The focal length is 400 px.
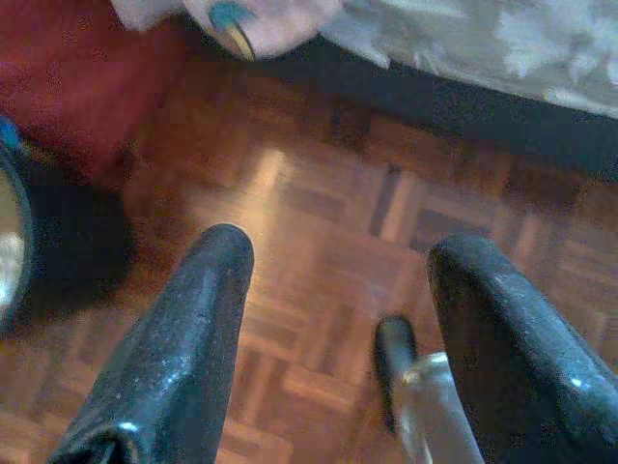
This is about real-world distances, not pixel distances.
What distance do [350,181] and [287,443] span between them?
18.07 inches

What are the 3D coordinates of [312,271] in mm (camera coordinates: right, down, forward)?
(1, 71, 661)

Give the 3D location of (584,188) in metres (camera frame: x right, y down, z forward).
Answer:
(0.461, -0.070, 0.648)

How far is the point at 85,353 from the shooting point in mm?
672

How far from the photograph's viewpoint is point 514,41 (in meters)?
0.35

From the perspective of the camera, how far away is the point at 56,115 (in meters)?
0.49

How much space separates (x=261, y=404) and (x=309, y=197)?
36.3 centimetres

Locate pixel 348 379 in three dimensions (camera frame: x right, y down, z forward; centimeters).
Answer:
(6.1, 25.2, 64.9)

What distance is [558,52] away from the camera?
35.3 centimetres

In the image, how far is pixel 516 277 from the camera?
73mm

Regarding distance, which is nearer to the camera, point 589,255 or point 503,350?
point 503,350

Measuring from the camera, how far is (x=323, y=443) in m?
0.65

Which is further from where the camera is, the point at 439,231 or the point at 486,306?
the point at 439,231

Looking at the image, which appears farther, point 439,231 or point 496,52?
point 439,231

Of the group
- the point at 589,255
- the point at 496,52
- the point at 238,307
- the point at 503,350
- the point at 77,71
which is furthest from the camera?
the point at 589,255

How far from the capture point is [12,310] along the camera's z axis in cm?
42.2

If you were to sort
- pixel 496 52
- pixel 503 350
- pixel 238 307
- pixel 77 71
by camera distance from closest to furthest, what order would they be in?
pixel 503 350, pixel 238 307, pixel 496 52, pixel 77 71

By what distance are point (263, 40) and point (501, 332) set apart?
384 mm

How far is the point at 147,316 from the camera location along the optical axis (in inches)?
2.50

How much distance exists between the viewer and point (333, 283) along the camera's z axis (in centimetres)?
65.8

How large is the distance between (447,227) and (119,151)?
1.891ft

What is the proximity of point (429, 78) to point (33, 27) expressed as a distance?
451 mm

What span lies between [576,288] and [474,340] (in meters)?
0.70
